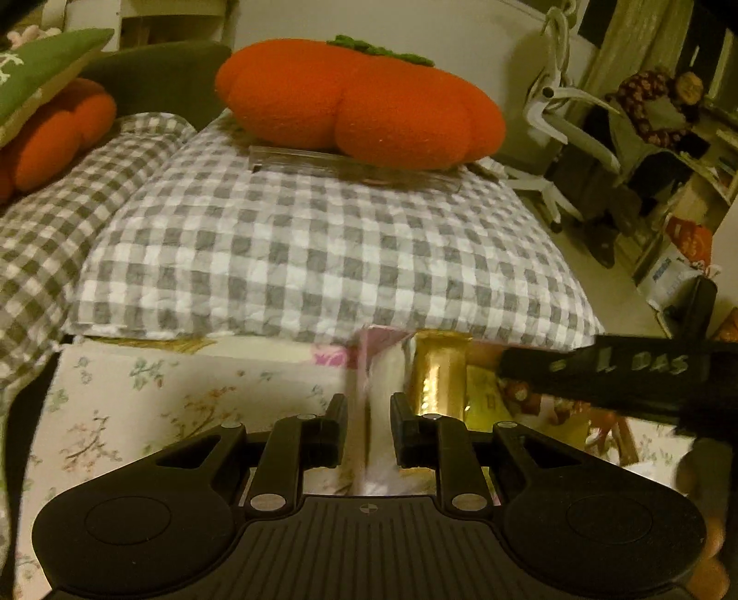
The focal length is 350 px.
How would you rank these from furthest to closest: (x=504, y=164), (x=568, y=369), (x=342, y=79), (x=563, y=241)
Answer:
(x=504, y=164) > (x=563, y=241) > (x=342, y=79) > (x=568, y=369)

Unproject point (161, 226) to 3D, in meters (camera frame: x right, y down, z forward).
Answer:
(-0.172, -0.076, 0.240)

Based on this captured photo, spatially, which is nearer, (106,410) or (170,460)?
(170,460)

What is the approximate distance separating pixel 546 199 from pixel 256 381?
1670 mm

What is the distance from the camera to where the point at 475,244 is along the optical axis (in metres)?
0.32

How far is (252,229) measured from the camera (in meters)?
0.26

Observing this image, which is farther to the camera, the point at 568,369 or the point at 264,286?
the point at 264,286

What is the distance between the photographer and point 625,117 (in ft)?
3.37

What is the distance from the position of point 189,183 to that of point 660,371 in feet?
1.20

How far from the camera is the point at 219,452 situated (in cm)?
7.6

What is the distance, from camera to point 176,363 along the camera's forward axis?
237 millimetres

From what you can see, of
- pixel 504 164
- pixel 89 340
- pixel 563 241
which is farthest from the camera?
pixel 504 164

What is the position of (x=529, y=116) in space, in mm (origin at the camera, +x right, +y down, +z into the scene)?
(706, -896, 1211)

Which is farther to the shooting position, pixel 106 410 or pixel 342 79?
pixel 342 79

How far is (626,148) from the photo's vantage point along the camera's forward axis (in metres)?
1.04

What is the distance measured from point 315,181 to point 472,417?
268mm

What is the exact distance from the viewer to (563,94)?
1.06m

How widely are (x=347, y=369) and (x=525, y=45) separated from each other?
2106mm

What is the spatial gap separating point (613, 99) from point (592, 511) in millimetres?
1850

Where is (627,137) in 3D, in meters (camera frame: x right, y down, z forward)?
(1.121, -0.790, 1.023)

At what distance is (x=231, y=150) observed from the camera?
1.151 feet

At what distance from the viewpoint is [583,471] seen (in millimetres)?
63

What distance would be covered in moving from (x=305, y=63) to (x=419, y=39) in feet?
5.59
